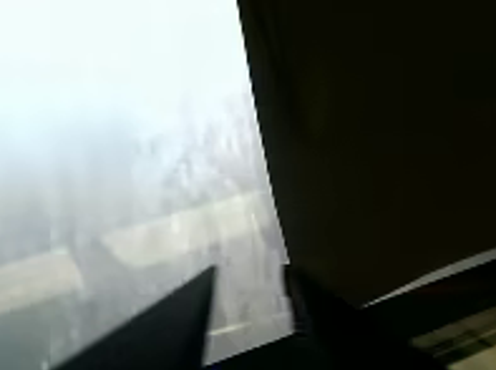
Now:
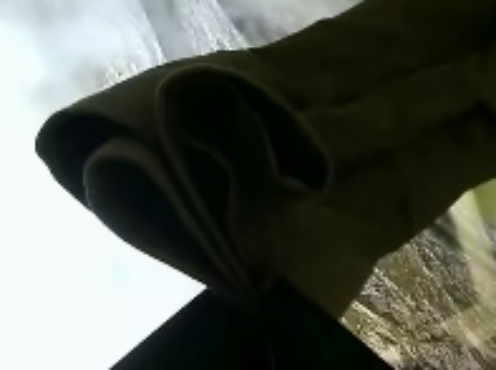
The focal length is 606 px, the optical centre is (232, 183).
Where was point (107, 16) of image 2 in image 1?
out of view
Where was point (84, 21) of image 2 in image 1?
out of view
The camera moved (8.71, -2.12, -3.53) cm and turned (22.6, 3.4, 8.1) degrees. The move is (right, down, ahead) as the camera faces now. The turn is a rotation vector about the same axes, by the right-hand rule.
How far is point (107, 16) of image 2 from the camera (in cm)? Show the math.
Match in image 1: out of view, so can't triangulate
Estimated depth ≈ 39.1 cm
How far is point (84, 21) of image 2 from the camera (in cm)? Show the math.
Match in image 1: out of view, so can't triangulate
Estimated depth ≈ 38.5 cm
